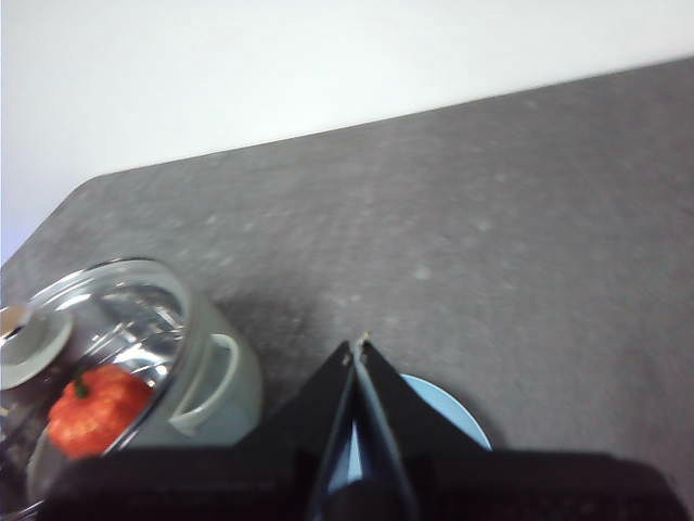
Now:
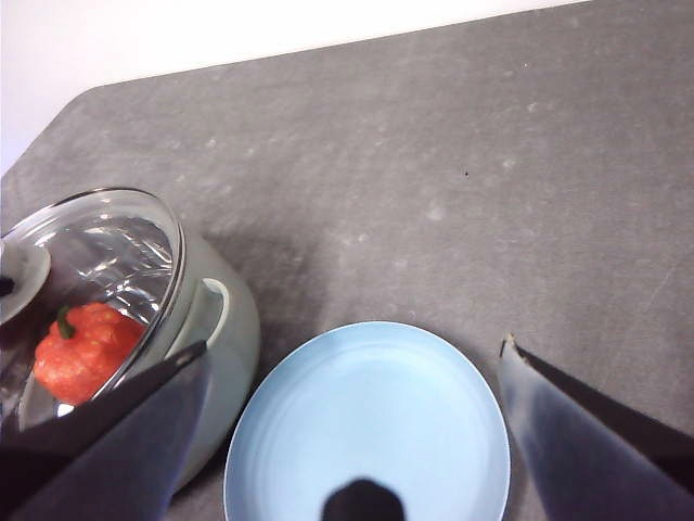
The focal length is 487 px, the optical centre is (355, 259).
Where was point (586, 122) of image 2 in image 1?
[549, 188]
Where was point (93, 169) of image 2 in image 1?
[98, 248]
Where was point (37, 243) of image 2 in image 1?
[58, 308]
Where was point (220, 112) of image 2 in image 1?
[219, 192]
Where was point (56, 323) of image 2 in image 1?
[72, 384]
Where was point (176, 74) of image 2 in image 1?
[177, 161]
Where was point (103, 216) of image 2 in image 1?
[120, 284]
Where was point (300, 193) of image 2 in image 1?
[296, 261]
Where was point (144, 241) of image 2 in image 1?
[156, 307]
